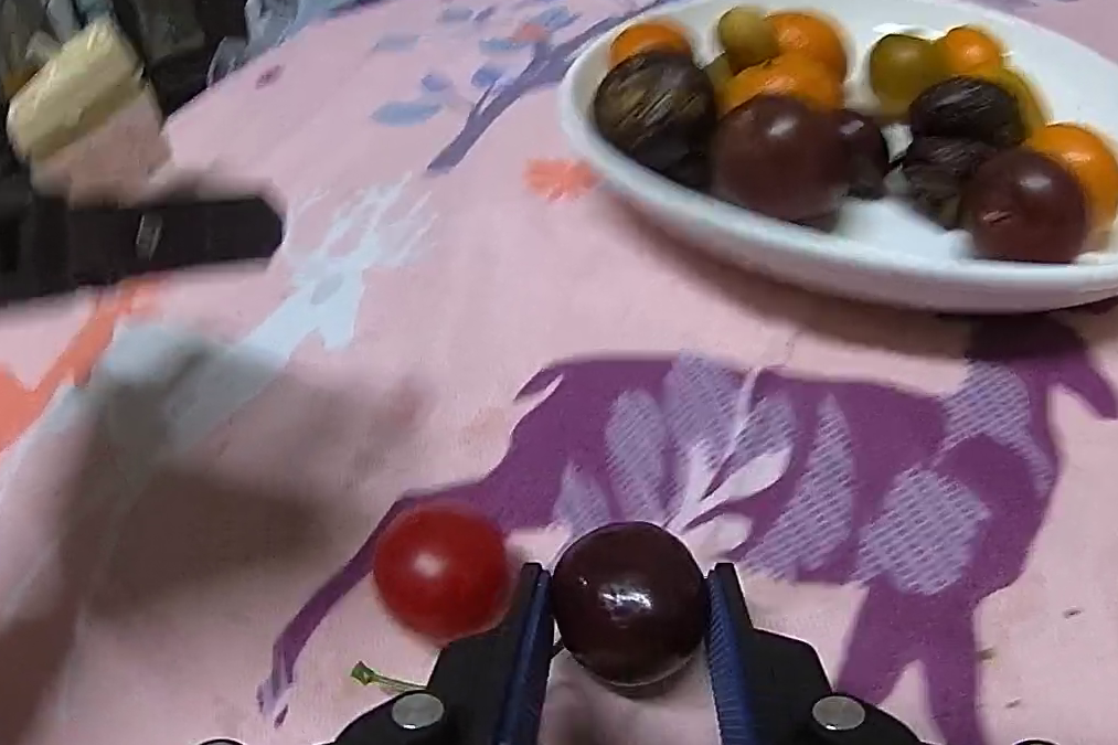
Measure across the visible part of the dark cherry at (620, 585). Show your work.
Real size ~ 3.0 cm
Edge pixels: (590, 532), (670, 674)
Size in pixels = sqrt((670 - 590)**2 + (674 - 532)**2) = 163 px
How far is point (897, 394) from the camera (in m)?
0.162
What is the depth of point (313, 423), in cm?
18.8
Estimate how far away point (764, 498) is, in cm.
15.4
